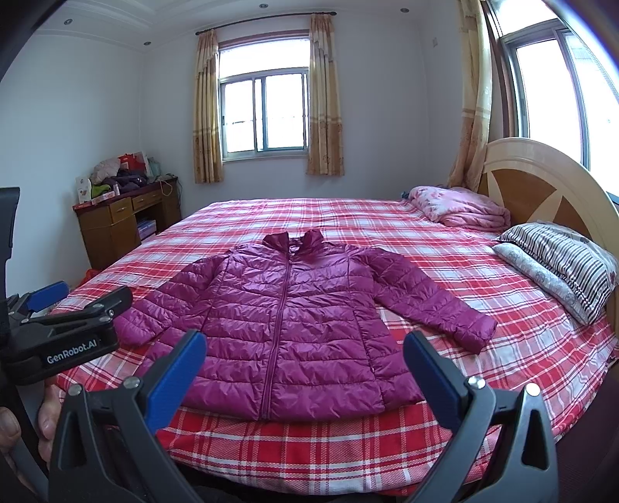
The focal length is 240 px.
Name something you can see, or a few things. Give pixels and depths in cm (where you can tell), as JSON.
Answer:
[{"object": "pink blanket", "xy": [460, 207], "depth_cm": 97.9}, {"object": "headboard", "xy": [542, 186]}]

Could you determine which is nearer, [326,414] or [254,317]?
[326,414]

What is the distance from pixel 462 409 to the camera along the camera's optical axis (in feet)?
0.20

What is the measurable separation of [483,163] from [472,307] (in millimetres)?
1280

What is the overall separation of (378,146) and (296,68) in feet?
3.95

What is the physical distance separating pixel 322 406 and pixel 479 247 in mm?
864

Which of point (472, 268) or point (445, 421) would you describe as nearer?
point (445, 421)

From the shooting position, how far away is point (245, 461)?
219mm

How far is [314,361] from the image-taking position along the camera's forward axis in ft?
1.11

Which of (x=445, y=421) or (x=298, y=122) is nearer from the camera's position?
(x=445, y=421)

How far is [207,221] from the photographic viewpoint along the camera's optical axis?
1.18 metres

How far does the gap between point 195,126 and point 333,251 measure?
2309 mm

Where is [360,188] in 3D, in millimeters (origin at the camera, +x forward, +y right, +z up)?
(2268, 595, 770)

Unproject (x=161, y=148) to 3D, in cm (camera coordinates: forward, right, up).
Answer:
(221.7, -167.6, 138.1)

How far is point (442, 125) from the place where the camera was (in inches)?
64.12

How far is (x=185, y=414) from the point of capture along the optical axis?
0.26 m

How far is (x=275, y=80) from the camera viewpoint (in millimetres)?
1947

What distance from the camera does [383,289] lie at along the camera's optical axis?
52.4 cm
